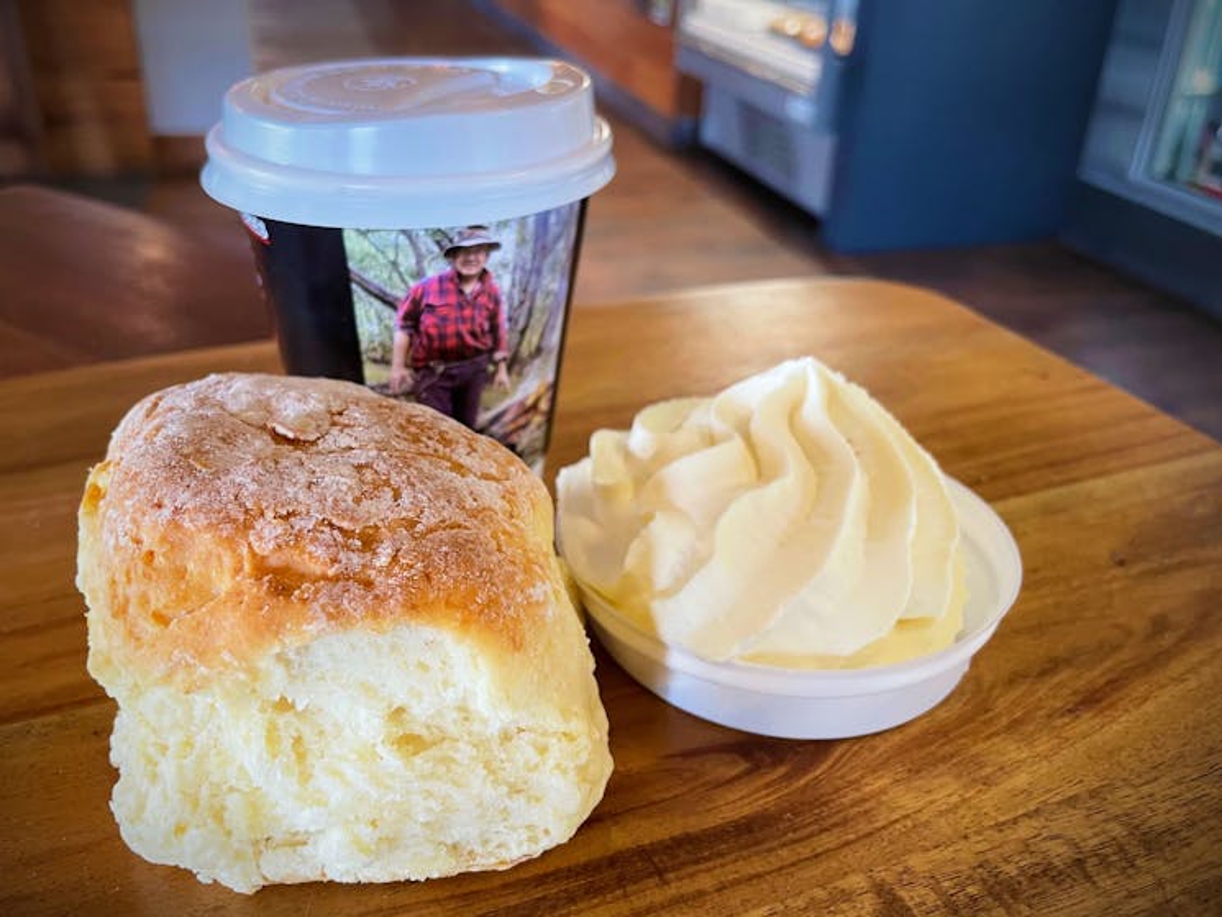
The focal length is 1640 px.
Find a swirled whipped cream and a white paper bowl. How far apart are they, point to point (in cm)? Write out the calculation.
Swirled whipped cream: at (770, 525), depth ~ 34.0 cm
White paper bowl: at (829, 688), depth ~ 31.8 cm
Gap across the image ~ 3.2 cm
Depth gap = 34.0 - 31.8 = 2.2 cm
Total distance = sqrt(gap across the image**2 + depth gap**2) = sqrt(3.2**2 + 2.2**2) = 3.9 cm
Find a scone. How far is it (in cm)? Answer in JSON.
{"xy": [333, 640], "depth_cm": 28.5}
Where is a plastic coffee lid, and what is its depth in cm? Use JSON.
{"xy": [407, 143], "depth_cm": 33.1}
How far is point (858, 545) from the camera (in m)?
0.337
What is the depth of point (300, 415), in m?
0.318
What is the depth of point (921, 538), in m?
0.344
